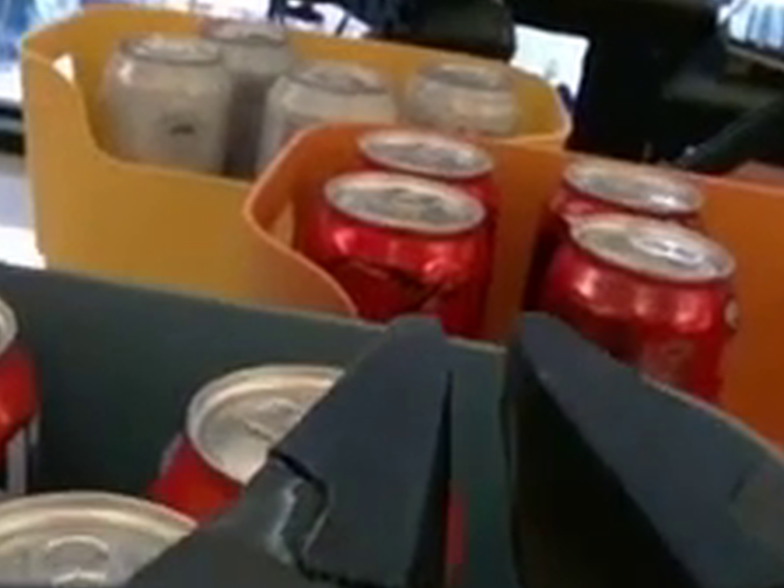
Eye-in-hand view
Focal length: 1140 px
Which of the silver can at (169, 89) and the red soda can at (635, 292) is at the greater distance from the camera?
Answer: The silver can.
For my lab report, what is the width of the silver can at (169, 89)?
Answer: 2.5 inches.
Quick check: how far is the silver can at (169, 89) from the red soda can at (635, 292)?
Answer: 10.9 inches.
